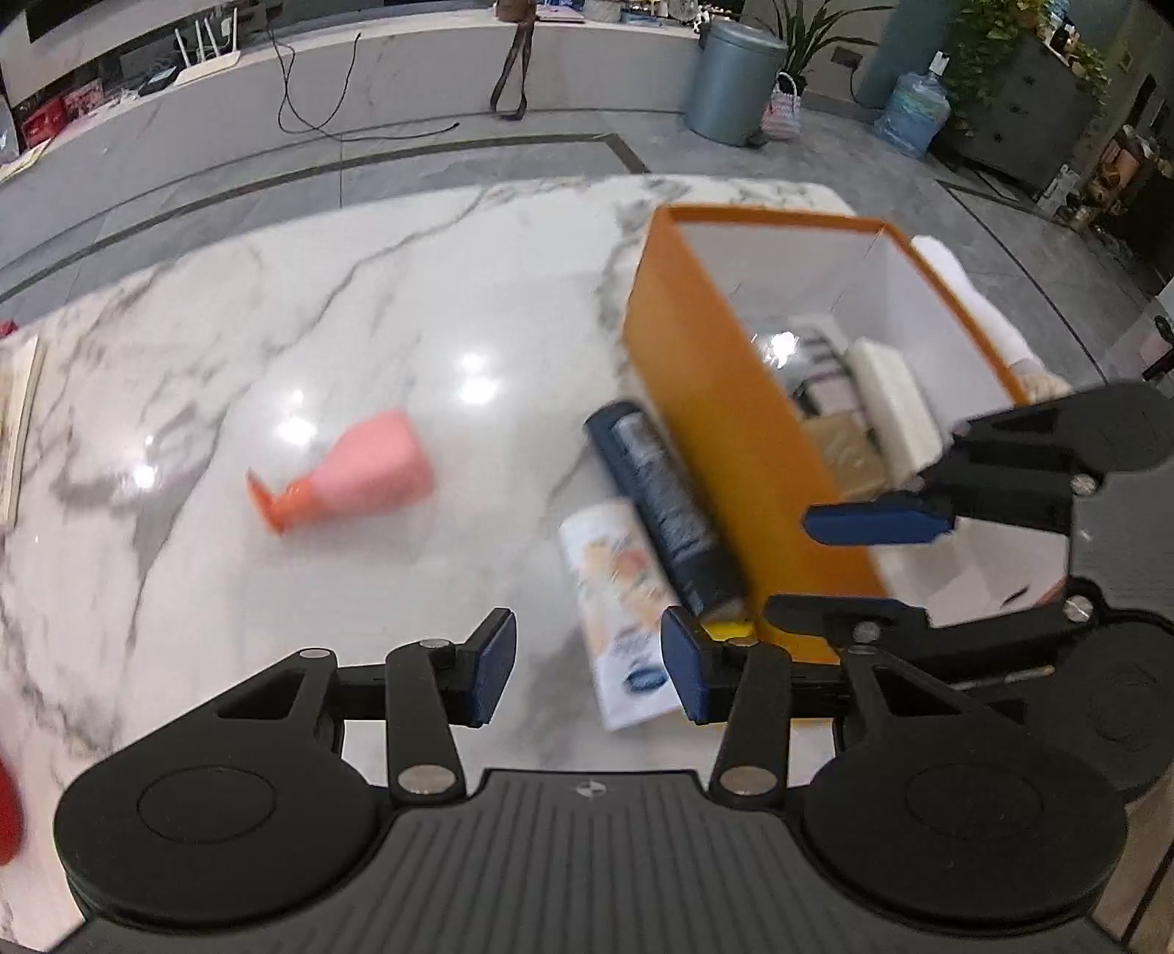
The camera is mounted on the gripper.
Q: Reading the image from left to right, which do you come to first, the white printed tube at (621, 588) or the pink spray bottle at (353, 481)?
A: the pink spray bottle
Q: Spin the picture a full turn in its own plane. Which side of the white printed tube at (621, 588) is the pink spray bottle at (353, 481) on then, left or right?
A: left
